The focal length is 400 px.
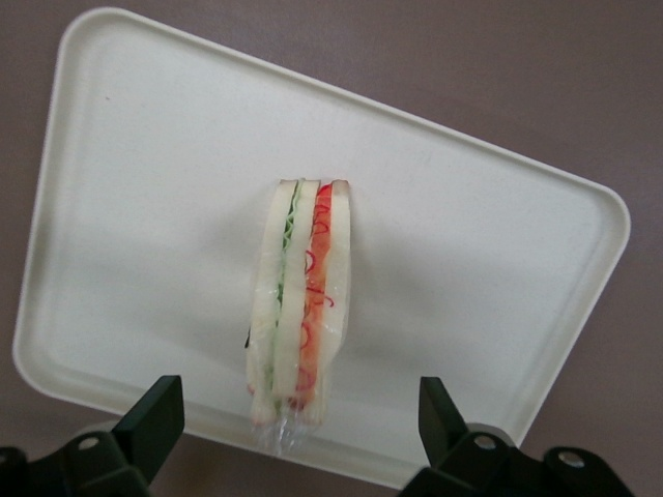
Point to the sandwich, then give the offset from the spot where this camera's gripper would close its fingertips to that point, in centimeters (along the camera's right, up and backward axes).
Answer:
[298,312], offset (-0.6, 2.3, -4.1)

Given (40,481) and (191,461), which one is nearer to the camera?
(40,481)

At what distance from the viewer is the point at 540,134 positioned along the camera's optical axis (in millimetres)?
261

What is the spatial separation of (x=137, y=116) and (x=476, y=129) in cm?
21.8

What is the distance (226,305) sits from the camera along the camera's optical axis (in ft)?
0.940

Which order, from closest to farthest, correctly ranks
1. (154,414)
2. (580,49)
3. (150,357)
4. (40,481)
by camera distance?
1. (40,481)
2. (154,414)
3. (580,49)
4. (150,357)

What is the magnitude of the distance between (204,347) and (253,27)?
218 millimetres

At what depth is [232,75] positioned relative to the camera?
0.819 ft

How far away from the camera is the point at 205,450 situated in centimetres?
31.7

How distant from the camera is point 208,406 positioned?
1.005ft

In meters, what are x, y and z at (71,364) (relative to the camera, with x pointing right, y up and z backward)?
(-0.195, -0.082, -0.296)

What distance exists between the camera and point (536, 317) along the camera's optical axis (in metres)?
0.291

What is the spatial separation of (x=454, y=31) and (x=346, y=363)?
0.768 ft

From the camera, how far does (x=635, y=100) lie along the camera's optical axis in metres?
0.256

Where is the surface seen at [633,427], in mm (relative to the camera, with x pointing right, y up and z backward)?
(236, -137, -315)

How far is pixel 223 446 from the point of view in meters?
0.317

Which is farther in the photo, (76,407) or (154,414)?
(76,407)

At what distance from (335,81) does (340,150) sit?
4.3 centimetres
